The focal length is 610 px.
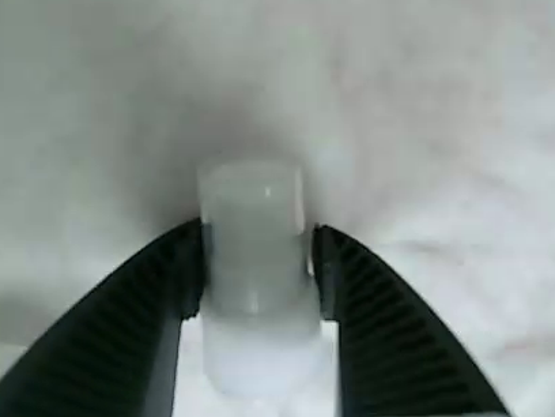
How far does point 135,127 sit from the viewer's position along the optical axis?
14.0 cm

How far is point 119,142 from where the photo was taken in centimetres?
14.1

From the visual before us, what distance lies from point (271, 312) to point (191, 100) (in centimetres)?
5.1

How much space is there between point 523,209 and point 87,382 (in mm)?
117

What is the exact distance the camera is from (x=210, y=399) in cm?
16.8

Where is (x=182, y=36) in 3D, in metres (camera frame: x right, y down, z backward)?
(-0.021, -0.038, -0.134)

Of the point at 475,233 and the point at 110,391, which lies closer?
the point at 110,391

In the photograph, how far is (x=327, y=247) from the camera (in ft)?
0.43

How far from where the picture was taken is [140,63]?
5.32 inches

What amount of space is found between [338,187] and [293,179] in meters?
0.02

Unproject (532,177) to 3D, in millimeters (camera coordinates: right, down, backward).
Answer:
(65, -8, -158)

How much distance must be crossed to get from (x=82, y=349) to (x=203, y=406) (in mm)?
77

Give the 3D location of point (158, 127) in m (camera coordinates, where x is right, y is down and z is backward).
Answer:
(-0.027, -0.019, -0.141)

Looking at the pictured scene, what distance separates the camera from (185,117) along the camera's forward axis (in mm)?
141

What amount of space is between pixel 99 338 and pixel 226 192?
4.4cm

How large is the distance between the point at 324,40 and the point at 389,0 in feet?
0.06

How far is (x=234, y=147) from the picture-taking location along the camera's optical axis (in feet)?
0.47

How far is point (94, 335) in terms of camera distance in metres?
0.10

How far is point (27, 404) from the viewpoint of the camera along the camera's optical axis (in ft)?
0.28

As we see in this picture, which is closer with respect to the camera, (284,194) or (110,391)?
(110,391)

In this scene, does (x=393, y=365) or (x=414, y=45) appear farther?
(x=414, y=45)
